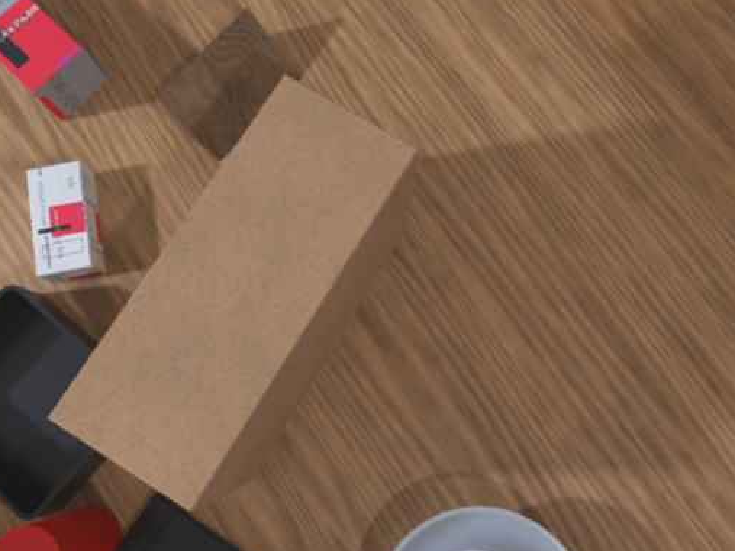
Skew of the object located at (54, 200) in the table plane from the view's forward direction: 9°
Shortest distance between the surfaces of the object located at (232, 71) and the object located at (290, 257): 5.7 centimeters
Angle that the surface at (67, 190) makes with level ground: 0°
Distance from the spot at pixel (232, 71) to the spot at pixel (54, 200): 15.0 centimeters
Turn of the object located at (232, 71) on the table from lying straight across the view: 49°
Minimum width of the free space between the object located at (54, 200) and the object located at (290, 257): 8.4 centimeters
